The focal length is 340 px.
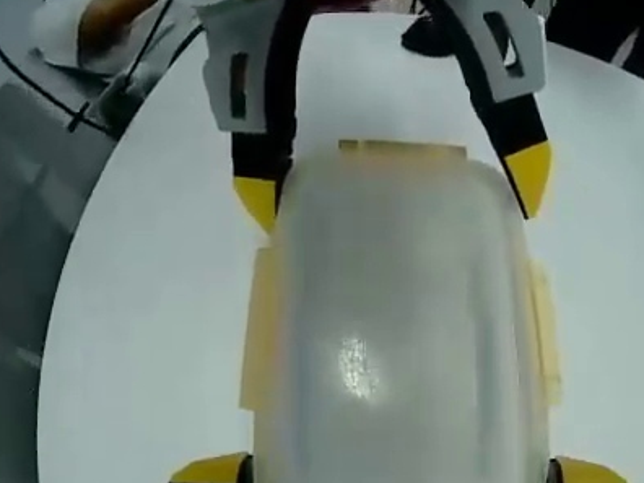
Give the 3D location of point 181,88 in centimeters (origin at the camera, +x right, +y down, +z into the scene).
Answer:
(-17.1, -18.1, 35.1)

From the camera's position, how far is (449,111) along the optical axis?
0.920 ft

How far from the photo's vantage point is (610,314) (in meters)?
0.17

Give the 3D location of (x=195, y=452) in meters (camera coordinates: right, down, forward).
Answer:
(-0.082, 0.118, 0.165)

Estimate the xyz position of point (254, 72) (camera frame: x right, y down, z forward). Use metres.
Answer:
(-0.029, -0.066, 0.121)

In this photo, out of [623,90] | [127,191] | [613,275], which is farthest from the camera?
[623,90]

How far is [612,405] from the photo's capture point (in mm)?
141

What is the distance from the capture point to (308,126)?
0.28 metres

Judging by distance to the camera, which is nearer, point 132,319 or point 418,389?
point 418,389

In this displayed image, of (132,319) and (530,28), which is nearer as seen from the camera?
(530,28)

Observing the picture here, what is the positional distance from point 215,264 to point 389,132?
16.9cm

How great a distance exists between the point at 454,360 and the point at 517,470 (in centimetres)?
5.9

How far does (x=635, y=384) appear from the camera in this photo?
0.14m

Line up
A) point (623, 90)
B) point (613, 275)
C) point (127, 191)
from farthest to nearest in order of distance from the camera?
point (623, 90)
point (127, 191)
point (613, 275)

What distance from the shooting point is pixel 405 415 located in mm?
126

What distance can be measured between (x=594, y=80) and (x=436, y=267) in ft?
1.39

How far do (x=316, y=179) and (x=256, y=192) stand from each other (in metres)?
0.03

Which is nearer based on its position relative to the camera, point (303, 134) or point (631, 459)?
point (631, 459)

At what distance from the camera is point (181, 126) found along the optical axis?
0.31 metres

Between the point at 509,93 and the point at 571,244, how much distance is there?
162 millimetres

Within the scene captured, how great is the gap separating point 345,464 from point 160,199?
0.789 ft

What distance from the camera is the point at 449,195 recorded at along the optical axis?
6.74 inches

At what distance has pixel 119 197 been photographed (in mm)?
274
